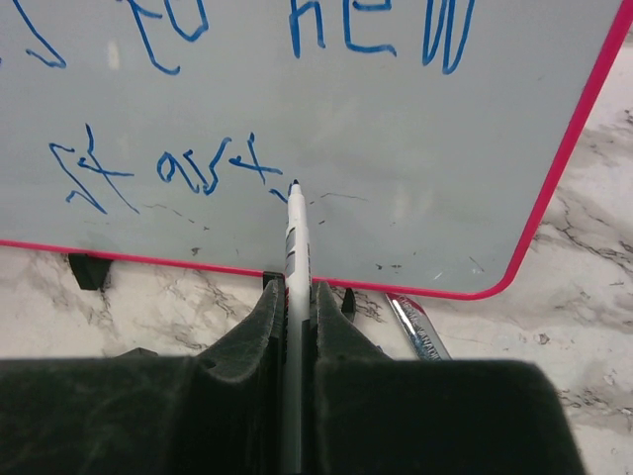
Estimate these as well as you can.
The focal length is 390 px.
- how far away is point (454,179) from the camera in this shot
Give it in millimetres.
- 183mm
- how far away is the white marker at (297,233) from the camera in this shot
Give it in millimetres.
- 157mm
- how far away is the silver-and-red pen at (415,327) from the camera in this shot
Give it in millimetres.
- 252mm
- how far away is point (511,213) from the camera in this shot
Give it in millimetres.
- 189mm
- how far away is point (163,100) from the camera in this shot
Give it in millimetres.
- 184mm
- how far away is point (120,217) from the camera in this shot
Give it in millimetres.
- 248mm
